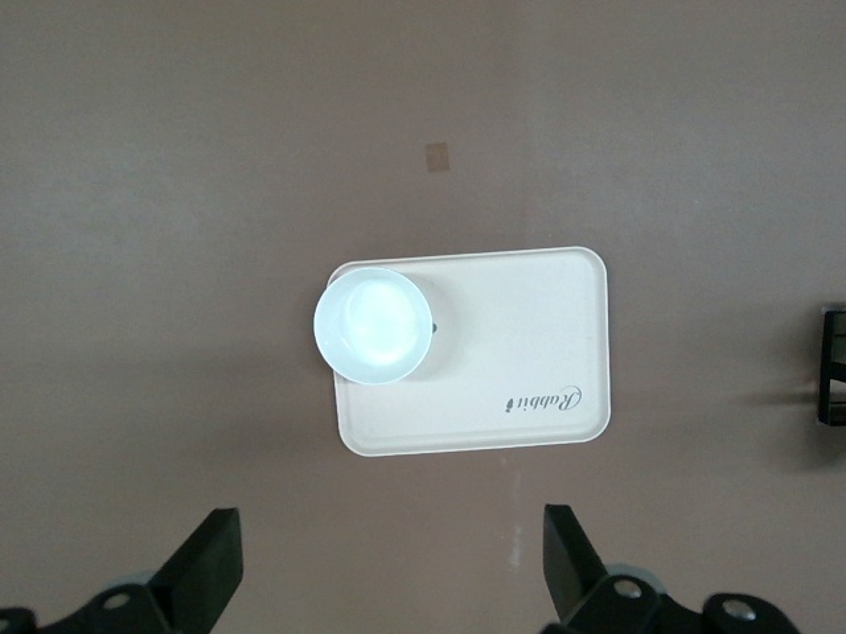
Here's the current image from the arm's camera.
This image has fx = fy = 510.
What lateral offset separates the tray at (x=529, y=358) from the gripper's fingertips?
Right: 12.4 centimetres.
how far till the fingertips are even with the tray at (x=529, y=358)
40.9 centimetres.
